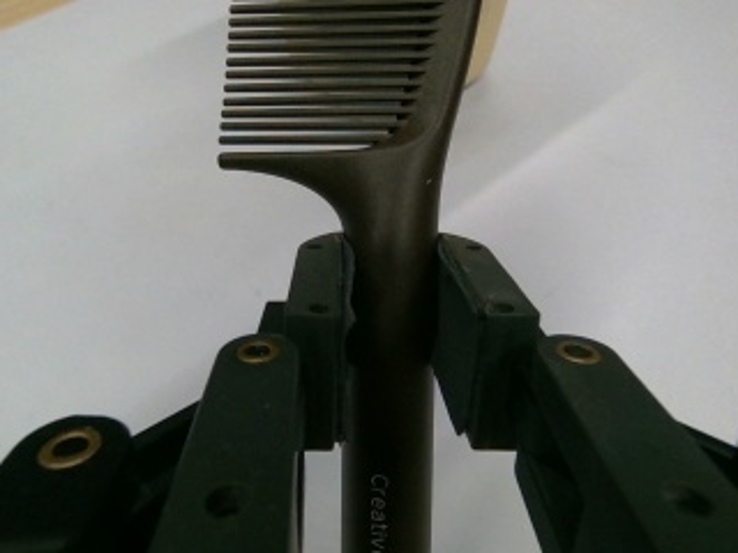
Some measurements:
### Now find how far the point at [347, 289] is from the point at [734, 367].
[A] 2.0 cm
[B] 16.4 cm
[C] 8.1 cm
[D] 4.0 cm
B

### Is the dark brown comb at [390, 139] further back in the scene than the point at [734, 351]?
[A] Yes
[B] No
B

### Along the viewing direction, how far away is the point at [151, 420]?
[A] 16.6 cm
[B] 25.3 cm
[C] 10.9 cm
A

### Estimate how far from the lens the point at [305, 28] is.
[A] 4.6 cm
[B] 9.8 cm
B

